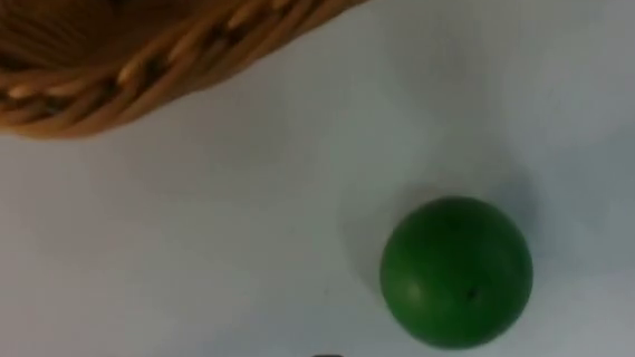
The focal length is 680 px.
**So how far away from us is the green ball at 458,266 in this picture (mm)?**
182 mm

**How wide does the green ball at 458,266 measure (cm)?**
4.1 cm

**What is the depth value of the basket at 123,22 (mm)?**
186 mm

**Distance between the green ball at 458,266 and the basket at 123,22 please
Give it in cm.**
11.1 cm

